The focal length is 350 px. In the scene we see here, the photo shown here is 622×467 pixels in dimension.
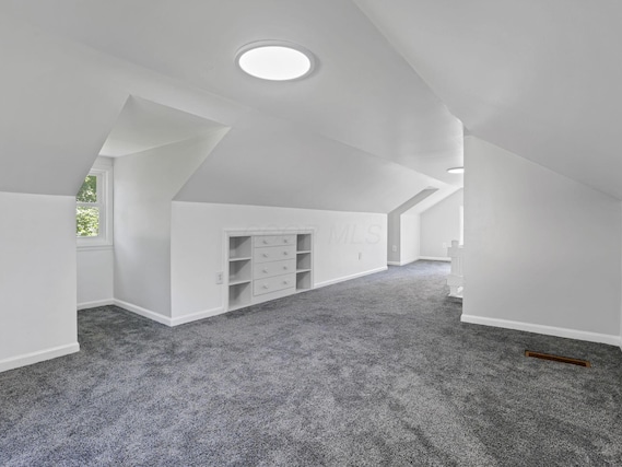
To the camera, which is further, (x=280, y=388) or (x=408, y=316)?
(x=408, y=316)

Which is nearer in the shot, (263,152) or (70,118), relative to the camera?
(70,118)

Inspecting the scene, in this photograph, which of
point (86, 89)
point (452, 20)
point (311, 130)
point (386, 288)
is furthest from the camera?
point (386, 288)

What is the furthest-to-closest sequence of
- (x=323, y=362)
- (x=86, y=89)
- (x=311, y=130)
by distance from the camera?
(x=311, y=130) → (x=323, y=362) → (x=86, y=89)

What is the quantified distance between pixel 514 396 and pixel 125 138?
3748mm

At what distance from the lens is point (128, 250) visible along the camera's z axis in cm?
409

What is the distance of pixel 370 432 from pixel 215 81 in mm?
2159

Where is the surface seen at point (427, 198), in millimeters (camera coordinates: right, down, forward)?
(2844, -849, 8377)

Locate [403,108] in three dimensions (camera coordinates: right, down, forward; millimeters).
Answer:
(708, -947, 2624)

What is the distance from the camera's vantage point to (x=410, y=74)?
2.03m

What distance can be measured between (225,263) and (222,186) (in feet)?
2.96

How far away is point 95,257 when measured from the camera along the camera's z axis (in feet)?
13.8

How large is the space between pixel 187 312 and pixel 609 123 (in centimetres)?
356

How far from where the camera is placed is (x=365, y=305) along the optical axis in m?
4.36

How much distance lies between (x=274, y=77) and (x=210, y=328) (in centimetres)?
243

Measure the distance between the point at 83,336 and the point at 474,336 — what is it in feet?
11.8

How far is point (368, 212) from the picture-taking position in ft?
22.9

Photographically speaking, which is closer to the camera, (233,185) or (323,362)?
(323,362)

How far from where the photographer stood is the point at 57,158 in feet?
8.15

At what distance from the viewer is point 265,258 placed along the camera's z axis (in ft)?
14.8

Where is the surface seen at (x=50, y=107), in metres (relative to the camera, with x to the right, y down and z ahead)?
(-1.60, -0.77, 2.13)

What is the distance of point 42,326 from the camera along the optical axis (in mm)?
2657

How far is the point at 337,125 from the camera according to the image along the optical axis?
309 centimetres
